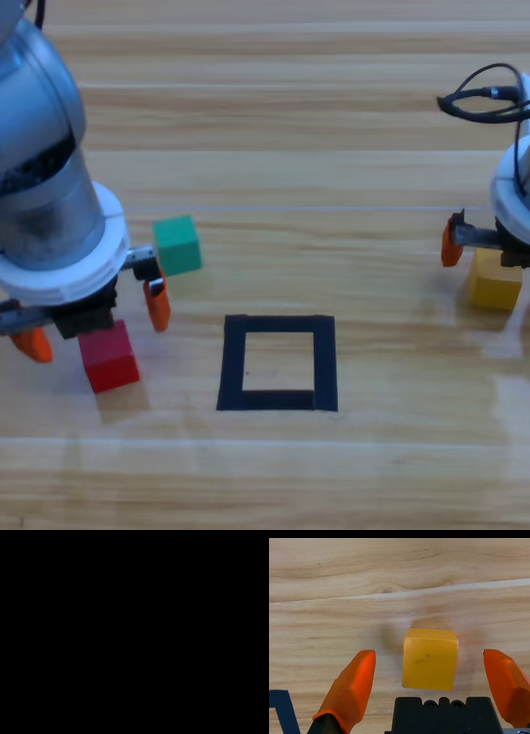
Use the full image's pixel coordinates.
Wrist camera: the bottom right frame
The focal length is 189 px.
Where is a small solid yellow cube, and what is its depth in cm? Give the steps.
Location: (430, 658)
Edge pixels: (402, 657), (456, 660)
Size in pixels = sqrt((456 - 402)^2 + (660 - 657)^2) = 54 px
Actual size ≈ 3.9 cm
Depth = focal length * actual size / size in pixels = 189 * 3.9 / 54 = 13.7 cm
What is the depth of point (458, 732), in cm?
6.7
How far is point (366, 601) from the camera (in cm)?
16.6
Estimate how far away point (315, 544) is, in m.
0.155
